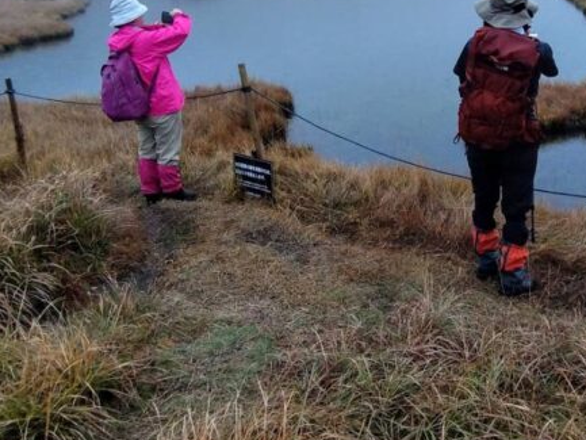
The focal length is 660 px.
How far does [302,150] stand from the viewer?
10.2 metres

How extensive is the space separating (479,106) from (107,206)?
3.75 meters

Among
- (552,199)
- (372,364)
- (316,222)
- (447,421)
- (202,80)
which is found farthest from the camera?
(202,80)

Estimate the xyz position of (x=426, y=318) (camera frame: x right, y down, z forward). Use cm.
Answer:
(85, 60, 417)

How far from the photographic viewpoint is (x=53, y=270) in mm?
5543

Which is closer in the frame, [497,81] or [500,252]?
[497,81]

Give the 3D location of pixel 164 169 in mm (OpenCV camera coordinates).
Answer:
(-1265, -549, 6987)

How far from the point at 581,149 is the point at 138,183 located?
752 centimetres

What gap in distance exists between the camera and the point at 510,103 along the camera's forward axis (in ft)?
13.7

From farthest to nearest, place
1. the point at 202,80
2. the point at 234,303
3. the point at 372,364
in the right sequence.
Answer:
1. the point at 202,80
2. the point at 234,303
3. the point at 372,364

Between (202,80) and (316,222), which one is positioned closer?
(316,222)

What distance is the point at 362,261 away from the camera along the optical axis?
221 inches

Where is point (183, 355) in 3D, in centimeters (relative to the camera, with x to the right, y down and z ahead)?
(-63, 79, 439)

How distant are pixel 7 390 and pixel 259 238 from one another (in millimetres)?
2752

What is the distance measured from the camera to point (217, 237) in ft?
20.6

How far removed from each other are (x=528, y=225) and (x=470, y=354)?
7.67 feet

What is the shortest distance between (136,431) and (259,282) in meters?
1.82

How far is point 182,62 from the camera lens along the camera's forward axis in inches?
823

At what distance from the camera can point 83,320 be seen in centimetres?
473

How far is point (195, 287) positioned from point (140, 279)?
22.5 inches

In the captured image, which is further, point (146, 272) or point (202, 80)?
point (202, 80)

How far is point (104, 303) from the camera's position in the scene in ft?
16.2

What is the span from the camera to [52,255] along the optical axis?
18.5 ft
